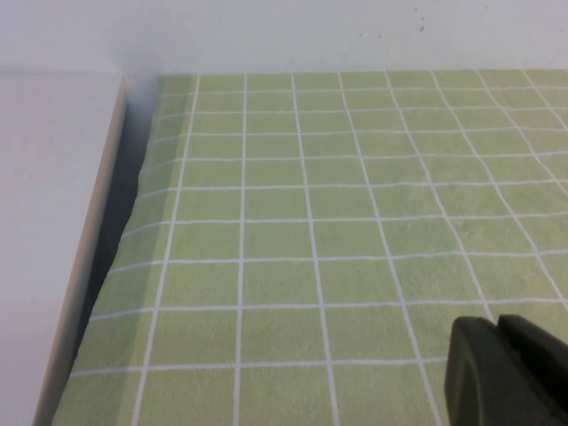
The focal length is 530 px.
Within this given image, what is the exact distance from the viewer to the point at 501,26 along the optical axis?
0.586 metres

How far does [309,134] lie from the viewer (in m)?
0.501

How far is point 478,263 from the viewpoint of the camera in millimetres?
362

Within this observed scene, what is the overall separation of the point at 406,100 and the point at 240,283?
0.310m

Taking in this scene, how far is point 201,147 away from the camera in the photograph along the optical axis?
0.480 meters

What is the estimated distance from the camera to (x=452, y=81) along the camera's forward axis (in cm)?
59.4

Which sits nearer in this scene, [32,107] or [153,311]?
[153,311]

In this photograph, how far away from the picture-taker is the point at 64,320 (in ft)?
1.082

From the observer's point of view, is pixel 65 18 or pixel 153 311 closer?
pixel 153 311

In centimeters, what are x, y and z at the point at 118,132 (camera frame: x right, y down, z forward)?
(-15.9, -8.6, 52.9)

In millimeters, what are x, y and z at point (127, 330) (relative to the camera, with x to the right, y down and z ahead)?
(-90, 65, 316)

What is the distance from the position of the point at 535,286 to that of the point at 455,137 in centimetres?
19.5

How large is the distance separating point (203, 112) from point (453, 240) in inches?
10.95

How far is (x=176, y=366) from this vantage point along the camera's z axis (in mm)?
296

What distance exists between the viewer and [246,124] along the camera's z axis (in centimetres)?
51.5

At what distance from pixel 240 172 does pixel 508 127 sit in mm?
263
